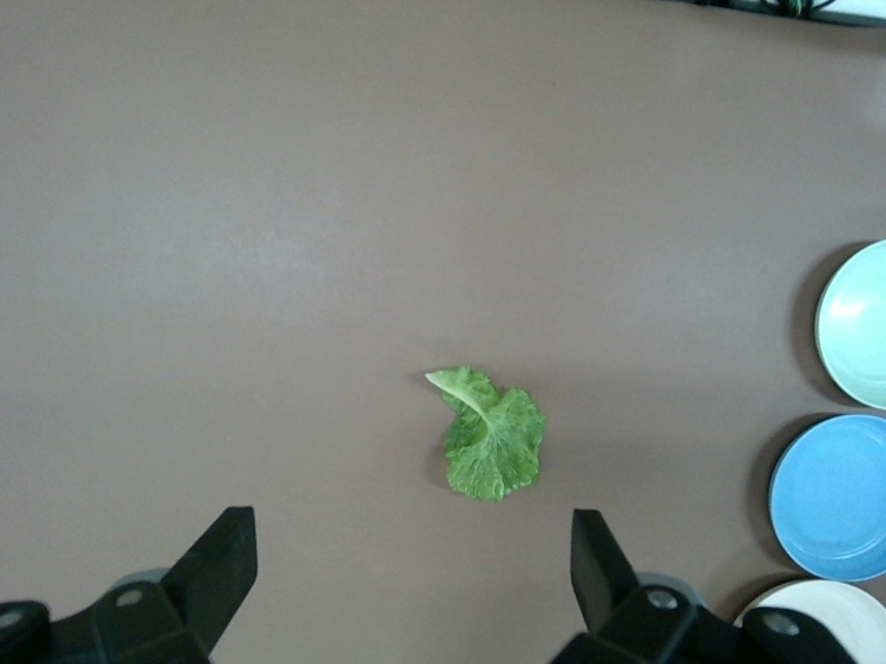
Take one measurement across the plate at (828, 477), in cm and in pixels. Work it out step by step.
Physical size ≈ 19.0 cm
Edge pixels: (827, 419), (827, 577)
Size in the image = 577 - 419 = 158 px
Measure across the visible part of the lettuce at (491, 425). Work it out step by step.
Physical size ≈ 13.6 cm
Edge pixels: (481, 373), (505, 493)
Size in the image = √((505 - 481)² + (493 - 373)²) = 122 px
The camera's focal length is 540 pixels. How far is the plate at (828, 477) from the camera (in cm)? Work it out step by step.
Distance = focal length · physical size / size in the image = 540 · 19.0 / 158 = 64.9 cm
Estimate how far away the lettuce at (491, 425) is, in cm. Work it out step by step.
Distance = focal length · physical size / size in the image = 540 · 13.6 / 122 = 60.2 cm
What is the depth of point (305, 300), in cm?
58.8
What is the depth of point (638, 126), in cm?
60.0
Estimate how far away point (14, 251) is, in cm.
56.4
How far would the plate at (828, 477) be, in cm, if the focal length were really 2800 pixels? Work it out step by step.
Distance = focal length · physical size / size in the image = 2800 · 19.0 / 158 = 336.7 cm
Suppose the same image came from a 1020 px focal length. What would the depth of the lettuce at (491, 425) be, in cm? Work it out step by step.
Distance = focal length · physical size / size in the image = 1020 · 13.6 / 122 = 113.7 cm
